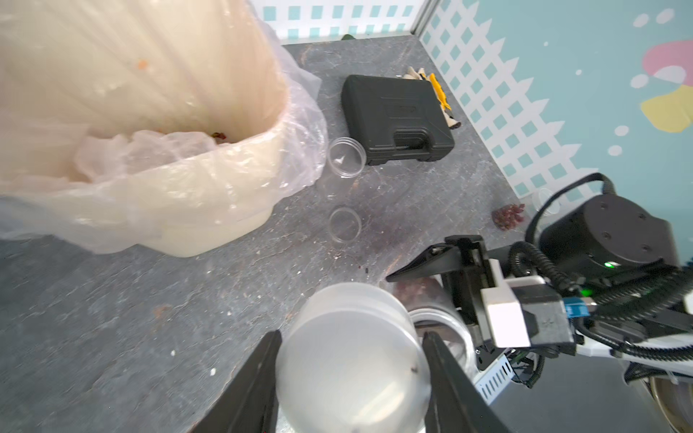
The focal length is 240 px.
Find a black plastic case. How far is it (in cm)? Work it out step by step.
Position in the image: (395, 121)
Endpoints: (395, 78), (400, 159)
Size in the image = √((400 - 395)² + (159 - 78)²) = 81 px
Actual size ≈ 18.7 cm
Depth = focal length × actual size / size in the image = 240 × 18.7 / 81 = 55.4 cm
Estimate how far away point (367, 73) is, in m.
0.643
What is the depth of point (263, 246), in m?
0.419
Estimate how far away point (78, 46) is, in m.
0.235
